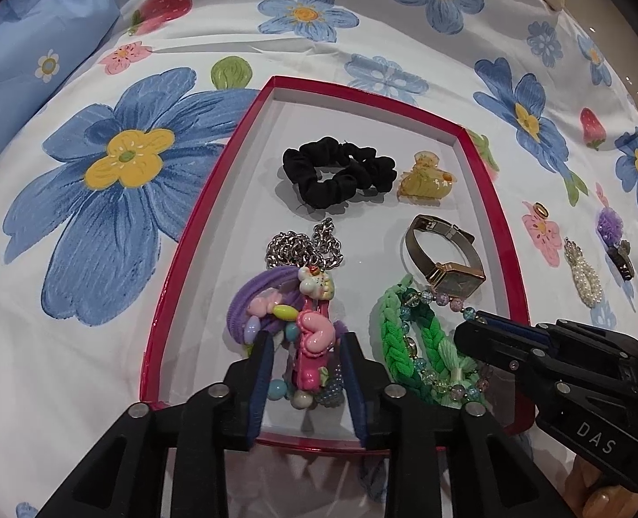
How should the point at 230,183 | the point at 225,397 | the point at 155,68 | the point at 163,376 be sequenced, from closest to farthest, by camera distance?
the point at 225,397 < the point at 163,376 < the point at 230,183 < the point at 155,68

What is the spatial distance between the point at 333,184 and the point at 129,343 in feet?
0.506

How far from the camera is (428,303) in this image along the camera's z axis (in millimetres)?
151

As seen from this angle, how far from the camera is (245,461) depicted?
3.82 inches

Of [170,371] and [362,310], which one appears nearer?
[170,371]

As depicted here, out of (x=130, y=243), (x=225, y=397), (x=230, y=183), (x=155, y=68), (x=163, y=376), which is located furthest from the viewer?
(x=155, y=68)

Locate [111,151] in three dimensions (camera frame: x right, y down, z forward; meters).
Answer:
(-0.178, -0.098, 0.172)

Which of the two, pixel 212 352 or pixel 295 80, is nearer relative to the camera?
pixel 212 352

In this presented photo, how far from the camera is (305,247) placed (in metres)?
0.160

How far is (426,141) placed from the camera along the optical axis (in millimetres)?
254

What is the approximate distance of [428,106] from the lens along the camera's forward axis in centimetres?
28.9

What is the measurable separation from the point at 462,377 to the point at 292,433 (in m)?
0.090

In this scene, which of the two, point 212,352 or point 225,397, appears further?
point 212,352

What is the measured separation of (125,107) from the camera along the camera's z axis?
0.194 metres

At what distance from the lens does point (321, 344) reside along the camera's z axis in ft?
0.388

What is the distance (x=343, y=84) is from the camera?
284 mm

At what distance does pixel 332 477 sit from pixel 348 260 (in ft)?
0.404

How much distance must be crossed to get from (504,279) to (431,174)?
0.097m

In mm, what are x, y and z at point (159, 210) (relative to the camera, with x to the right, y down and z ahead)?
(-106, -33, 157)

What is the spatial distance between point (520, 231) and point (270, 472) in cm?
28.0

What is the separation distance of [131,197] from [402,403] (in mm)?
203

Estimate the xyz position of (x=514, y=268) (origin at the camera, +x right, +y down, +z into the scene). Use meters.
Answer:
(0.142, 0.005, 0.160)

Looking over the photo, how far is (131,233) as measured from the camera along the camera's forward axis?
0.479 feet
